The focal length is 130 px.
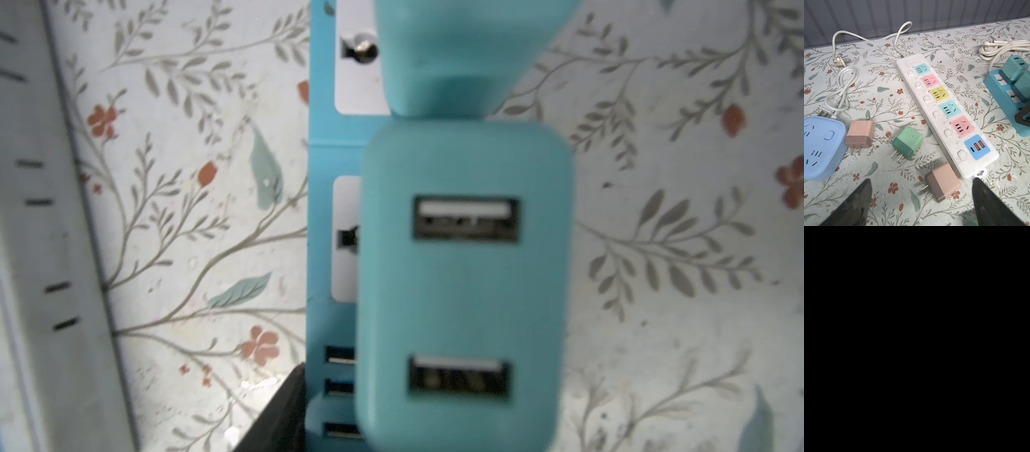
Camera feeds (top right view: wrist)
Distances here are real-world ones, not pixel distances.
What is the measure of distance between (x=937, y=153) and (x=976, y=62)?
0.289 meters

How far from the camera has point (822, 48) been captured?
16.30 inches

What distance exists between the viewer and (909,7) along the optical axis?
0.435 m

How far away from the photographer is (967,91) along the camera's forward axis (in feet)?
1.049

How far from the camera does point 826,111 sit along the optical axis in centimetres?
27.5

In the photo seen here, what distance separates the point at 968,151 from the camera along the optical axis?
21.6 cm

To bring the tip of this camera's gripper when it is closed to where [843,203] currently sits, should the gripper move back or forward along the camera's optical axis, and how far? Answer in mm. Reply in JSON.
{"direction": "back", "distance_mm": 22}

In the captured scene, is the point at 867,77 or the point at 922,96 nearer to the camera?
the point at 922,96

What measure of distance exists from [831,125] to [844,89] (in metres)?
0.098

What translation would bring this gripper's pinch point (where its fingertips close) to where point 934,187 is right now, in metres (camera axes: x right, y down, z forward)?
(0.023, 0.055, 0.099)

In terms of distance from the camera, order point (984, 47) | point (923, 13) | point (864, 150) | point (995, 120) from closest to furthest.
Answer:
point (864, 150) < point (995, 120) < point (984, 47) < point (923, 13)

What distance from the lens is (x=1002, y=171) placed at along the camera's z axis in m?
0.224

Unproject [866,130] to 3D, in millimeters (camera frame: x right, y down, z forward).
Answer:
(-94, 30, 243)

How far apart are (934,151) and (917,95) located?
0.382ft

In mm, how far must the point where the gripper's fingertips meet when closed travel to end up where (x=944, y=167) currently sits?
125

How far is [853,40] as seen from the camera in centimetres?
46.8

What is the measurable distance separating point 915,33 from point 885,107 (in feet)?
1.010

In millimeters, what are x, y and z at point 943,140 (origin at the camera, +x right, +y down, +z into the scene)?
(48, 46, 226)

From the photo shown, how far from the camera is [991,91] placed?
1.026ft

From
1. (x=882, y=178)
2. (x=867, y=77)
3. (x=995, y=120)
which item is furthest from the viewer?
(x=867, y=77)

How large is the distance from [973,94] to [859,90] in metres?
0.288

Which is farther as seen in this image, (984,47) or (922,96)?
(984,47)

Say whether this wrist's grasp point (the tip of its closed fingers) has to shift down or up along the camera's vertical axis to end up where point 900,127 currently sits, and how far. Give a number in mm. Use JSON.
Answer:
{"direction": "up", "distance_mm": 22}

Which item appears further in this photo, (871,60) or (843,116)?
(871,60)

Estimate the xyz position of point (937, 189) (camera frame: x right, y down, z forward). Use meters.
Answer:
(0.032, 0.108, 0.191)

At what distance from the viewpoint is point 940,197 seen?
7.33 inches

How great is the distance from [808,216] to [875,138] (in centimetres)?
14.3
